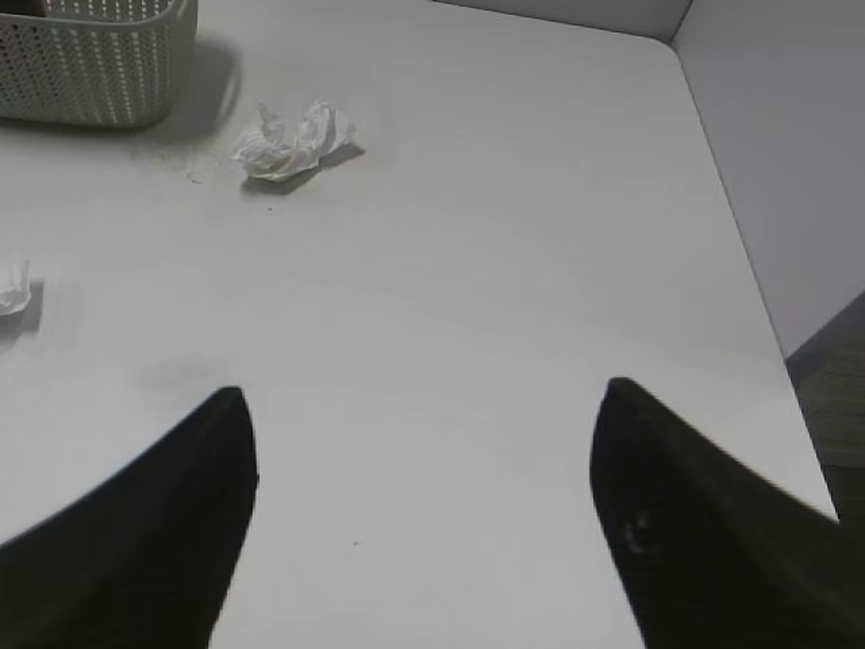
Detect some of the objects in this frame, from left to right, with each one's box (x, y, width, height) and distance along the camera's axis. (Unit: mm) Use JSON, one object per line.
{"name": "gray woven basket", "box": [0, 0, 197, 127], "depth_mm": 422}
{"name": "crumpled white tissue", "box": [0, 261, 31, 55], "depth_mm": 362}
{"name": "crumpled white tissue", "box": [231, 100, 124, 83], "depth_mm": 448}

